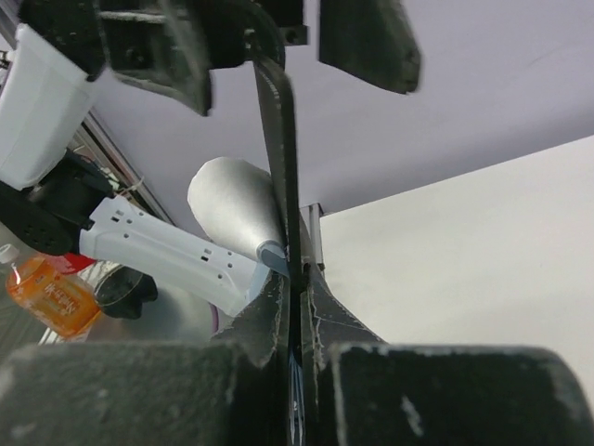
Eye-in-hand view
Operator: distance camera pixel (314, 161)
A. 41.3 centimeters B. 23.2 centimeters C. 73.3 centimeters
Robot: C
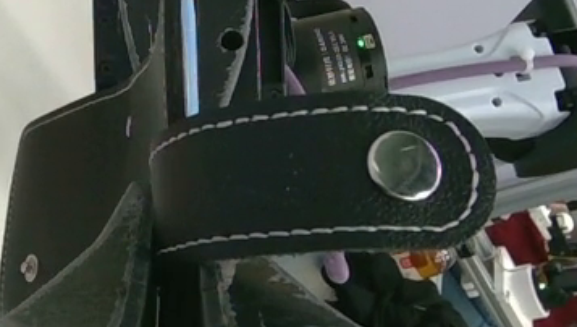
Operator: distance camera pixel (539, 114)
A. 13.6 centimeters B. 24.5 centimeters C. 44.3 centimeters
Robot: C
